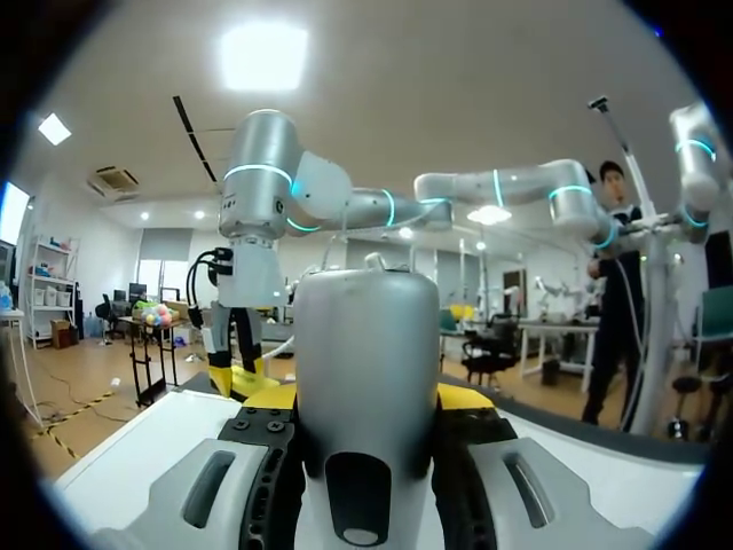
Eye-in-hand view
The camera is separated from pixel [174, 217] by 348.8 cm.
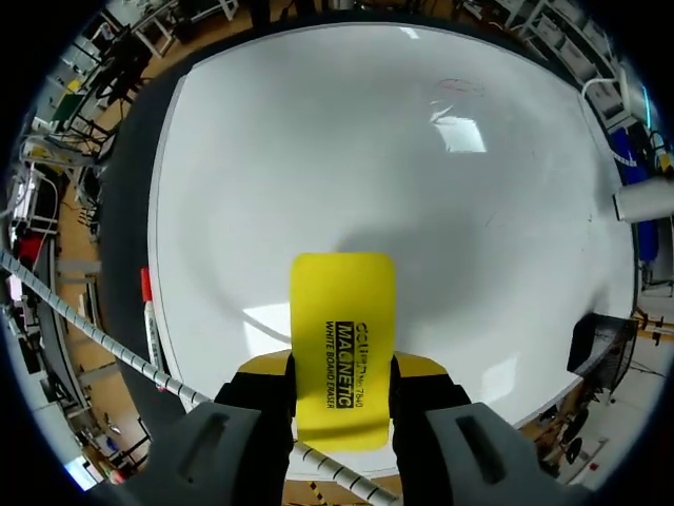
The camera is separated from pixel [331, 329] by 10.0 cm.
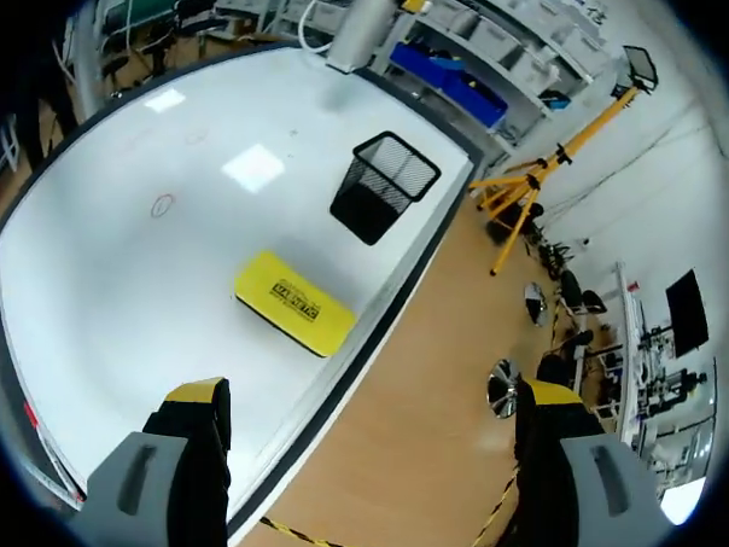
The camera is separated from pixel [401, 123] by 45.5 cm.
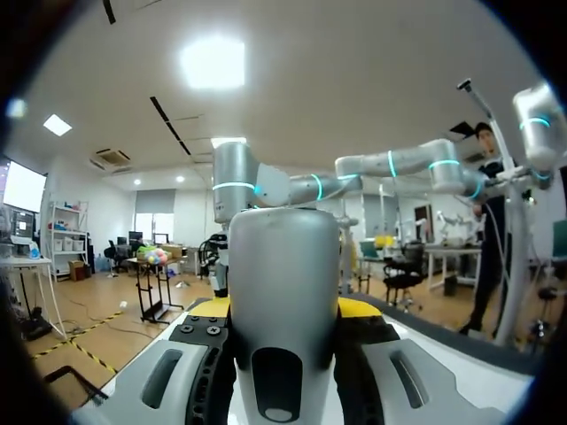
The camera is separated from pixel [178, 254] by 220.3 cm.
